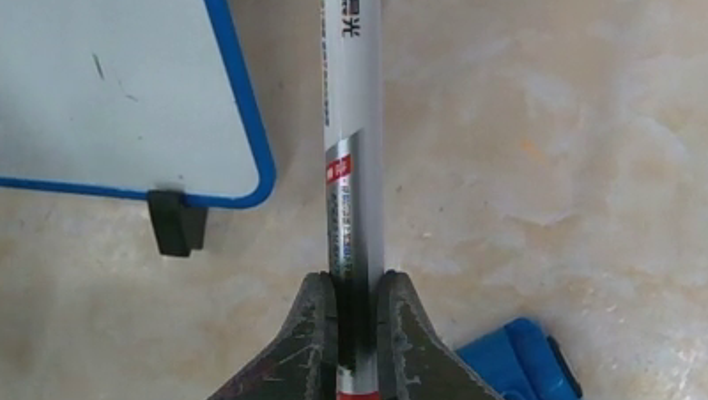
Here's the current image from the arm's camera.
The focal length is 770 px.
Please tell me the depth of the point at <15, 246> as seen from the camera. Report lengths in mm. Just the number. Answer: 361
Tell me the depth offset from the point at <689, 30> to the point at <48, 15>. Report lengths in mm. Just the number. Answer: -46
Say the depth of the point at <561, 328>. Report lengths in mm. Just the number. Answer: 296
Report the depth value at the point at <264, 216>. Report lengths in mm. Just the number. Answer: 331
